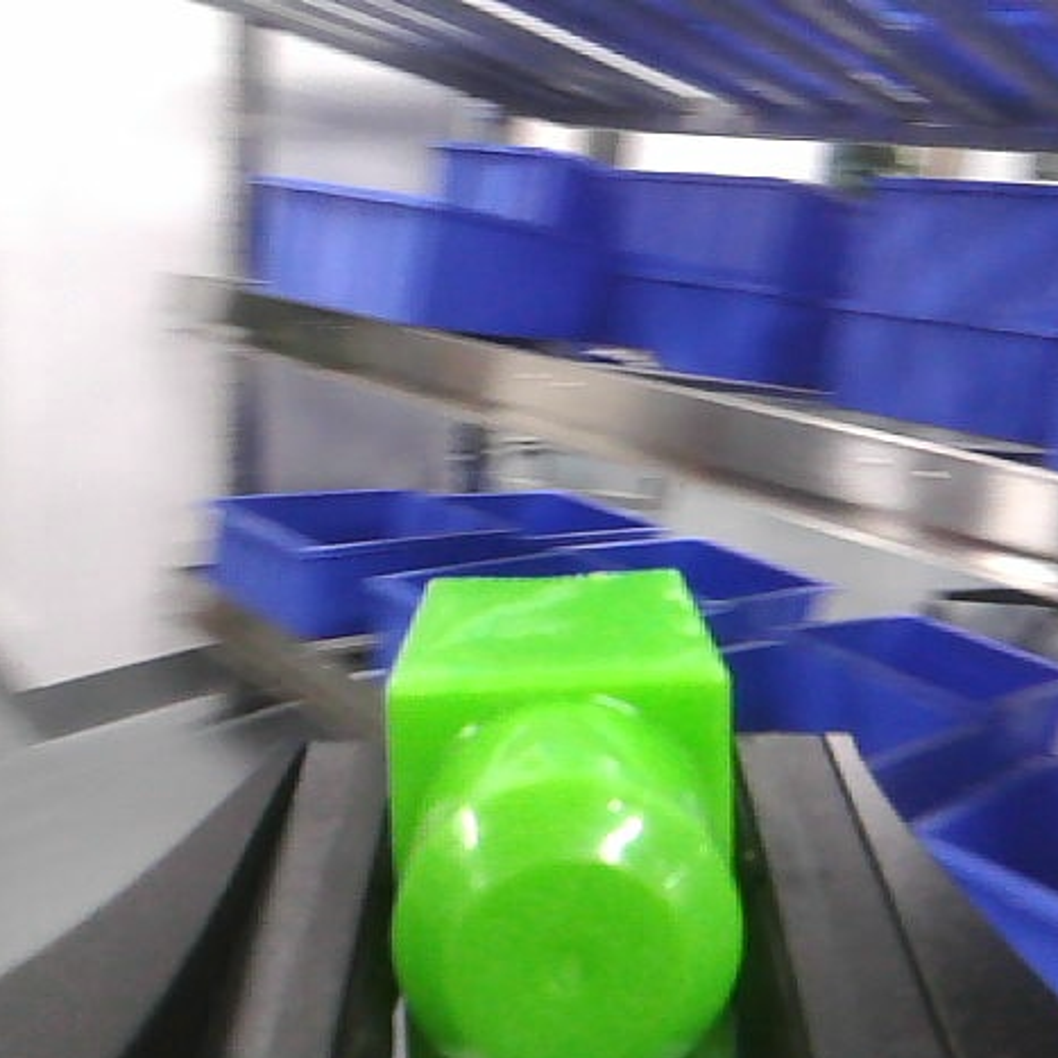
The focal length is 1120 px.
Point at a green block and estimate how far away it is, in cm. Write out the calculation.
Location: (560, 751)
Opposite edges: (392, 835), (734, 827)
Apparent span = √((734 - 392)² + (835 - 827)²) = 342 px
Real span ≈ 3.0 cm
Depth = focal length × real span / apparent span = 1120 × 3.0 / 342 = 9.8 cm
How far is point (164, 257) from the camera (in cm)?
208.6
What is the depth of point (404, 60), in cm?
202.8
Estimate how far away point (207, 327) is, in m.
1.96
